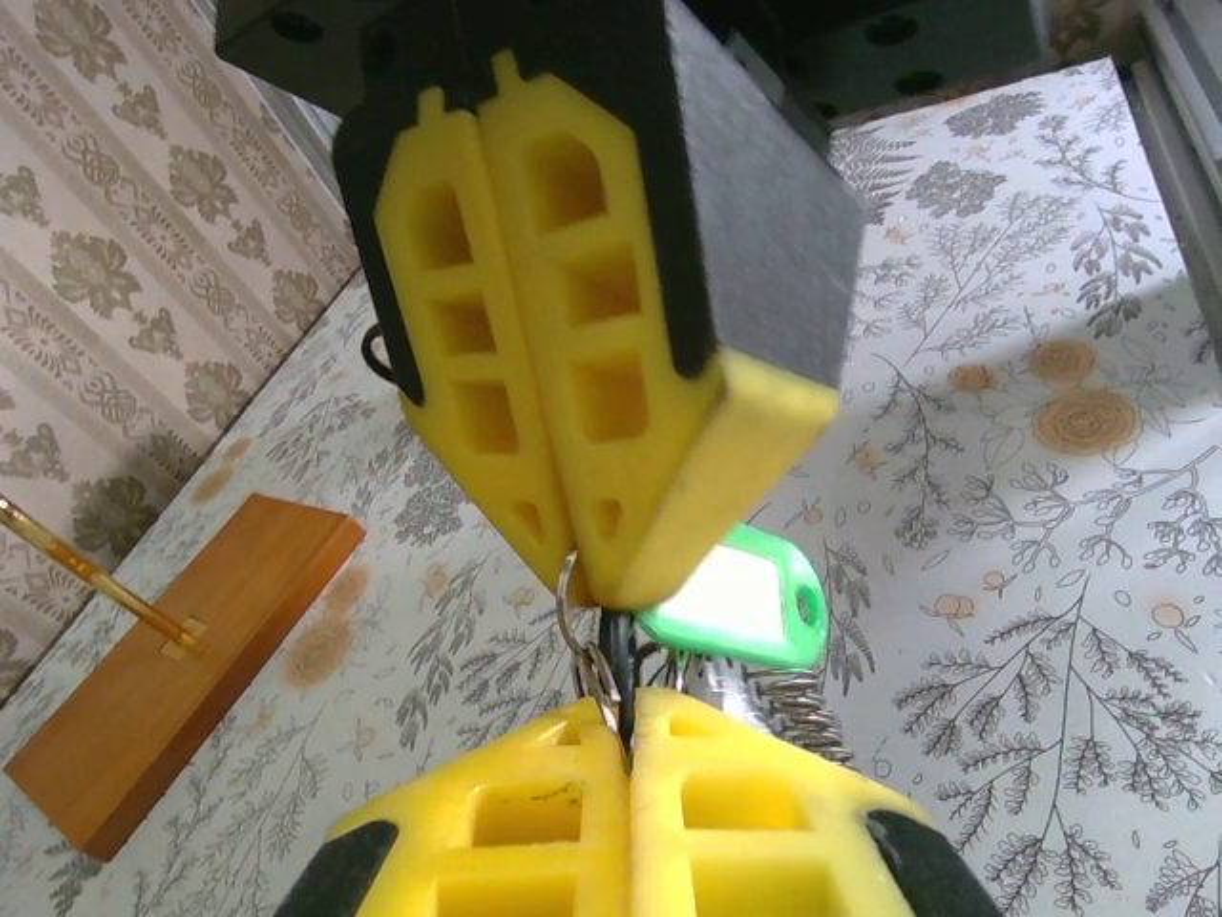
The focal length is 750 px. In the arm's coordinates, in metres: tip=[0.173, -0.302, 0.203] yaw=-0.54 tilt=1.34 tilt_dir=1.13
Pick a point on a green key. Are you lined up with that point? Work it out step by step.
Green key: pixel (753, 606)
Spot straight below the gripper: (631, 732)
Gap right in the image ~ 0.015 m
Gap up in the image ~ 0.025 m
Image right, in the arm's axes = (cos(yaw), sin(yaw)) = (cos(-0.54), sin(-0.54)) = (0.858, -0.514)
Image up, in the arm's axes = (-sin(yaw), cos(yaw)) = (0.514, 0.858)
Move = gap right * image right + gap up * image up = 0.015 * (0.858, -0.514) + 0.025 * (0.514, 0.858) = (0.026, 0.014) m
Target = tip + move = (0.173, -0.302) + (0.026, 0.014) = (0.199, -0.288) m
Distance to move = sqrt(0.026**2 + 0.014**2) = 0.030 m
Lined up (within 0.02 m)? 0.030 >= 0.02, so no
